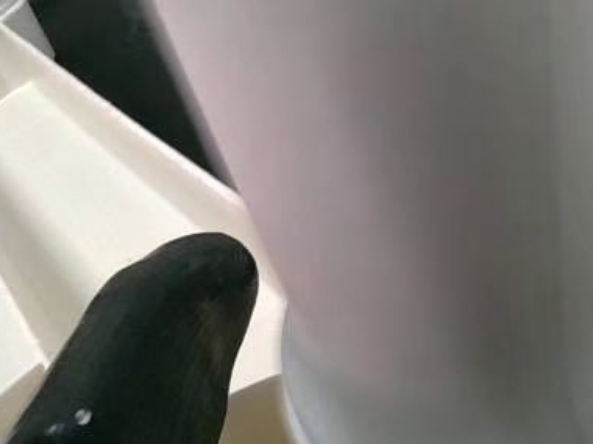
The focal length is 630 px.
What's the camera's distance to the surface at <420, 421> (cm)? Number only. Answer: 7.0
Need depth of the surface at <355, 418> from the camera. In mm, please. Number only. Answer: 77
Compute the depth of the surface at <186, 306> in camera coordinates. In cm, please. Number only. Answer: 7.9
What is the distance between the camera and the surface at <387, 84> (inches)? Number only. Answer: 1.7
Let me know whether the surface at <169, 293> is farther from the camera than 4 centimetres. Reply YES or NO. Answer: YES
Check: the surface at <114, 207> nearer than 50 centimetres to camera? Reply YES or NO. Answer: YES
